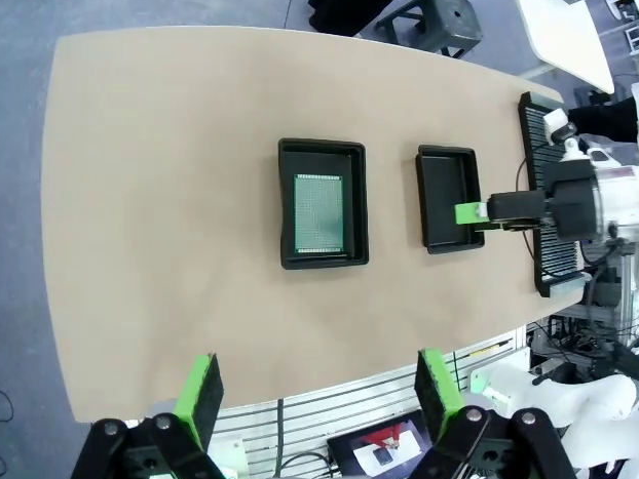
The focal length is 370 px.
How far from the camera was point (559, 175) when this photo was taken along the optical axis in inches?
13.91

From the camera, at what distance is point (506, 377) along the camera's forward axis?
81.5cm

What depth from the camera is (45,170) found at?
0.412m

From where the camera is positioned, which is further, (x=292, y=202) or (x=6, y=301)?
(x=6, y=301)

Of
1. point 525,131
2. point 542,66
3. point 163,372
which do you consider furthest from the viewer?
point 542,66

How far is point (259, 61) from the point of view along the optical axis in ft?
1.826

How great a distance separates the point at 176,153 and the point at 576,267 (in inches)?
37.17

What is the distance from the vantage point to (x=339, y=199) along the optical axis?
1.901ft

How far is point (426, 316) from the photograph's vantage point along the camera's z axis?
2.262 feet

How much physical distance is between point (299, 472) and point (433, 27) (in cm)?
162.7

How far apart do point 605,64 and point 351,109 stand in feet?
3.966

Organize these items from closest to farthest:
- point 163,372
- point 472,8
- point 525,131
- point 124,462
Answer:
1. point 124,462
2. point 163,372
3. point 525,131
4. point 472,8

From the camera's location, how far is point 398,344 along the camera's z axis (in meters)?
0.657

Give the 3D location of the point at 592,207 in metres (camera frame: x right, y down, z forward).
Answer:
(0.291, -0.035, 0.320)

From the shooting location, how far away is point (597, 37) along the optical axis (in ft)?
3.355

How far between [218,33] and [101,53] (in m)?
0.191

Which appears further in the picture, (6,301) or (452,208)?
(6,301)

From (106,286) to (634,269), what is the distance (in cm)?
195.1

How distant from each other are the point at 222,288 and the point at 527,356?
0.876m

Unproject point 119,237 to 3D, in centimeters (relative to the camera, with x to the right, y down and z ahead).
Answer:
(-27.4, -0.4, 46.0)

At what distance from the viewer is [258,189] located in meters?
0.551

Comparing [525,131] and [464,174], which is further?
[525,131]

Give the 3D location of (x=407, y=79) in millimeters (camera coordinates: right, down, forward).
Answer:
(176, -319, 681)
